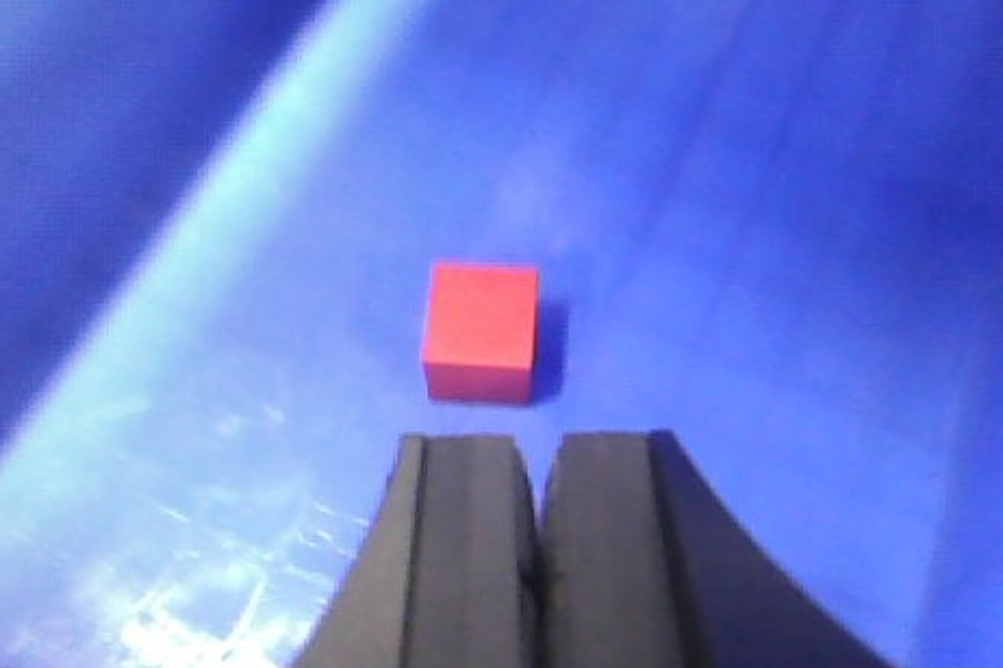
How wide should I open the fingers to get around the small solid red cube? (Unit: cm) -> 3.4 centimeters.
